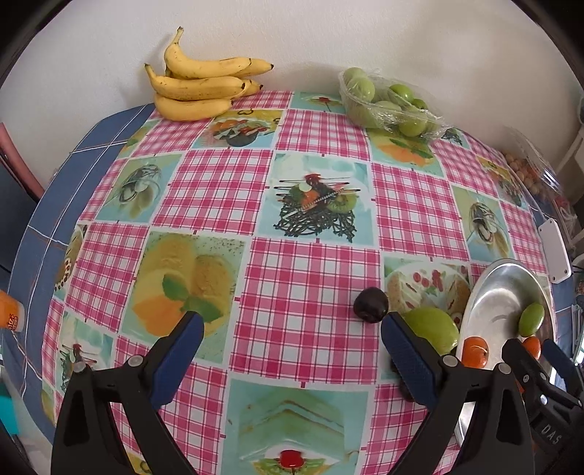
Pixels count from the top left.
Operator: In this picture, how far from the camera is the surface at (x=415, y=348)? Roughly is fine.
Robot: Roughly 3 inches.
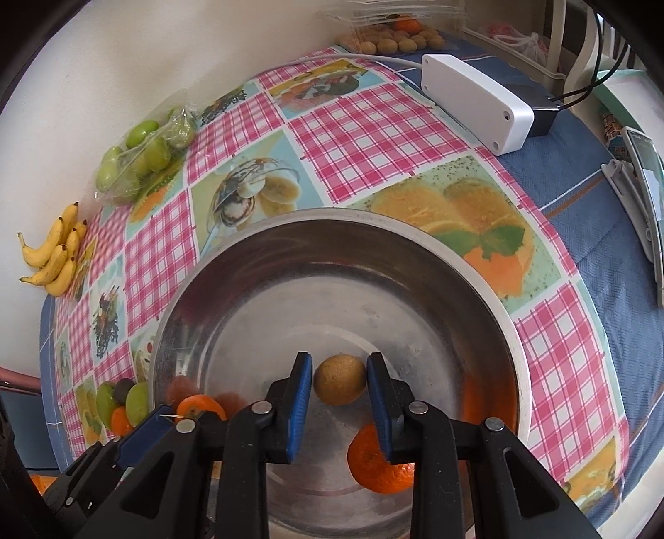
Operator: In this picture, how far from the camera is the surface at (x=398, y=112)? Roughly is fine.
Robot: Roughly 7 inches.
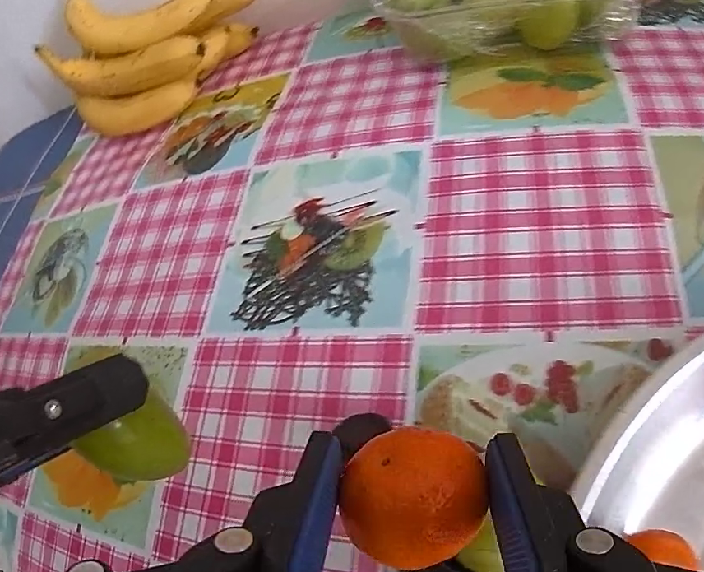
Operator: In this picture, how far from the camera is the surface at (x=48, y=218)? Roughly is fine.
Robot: Roughly 17 inches.
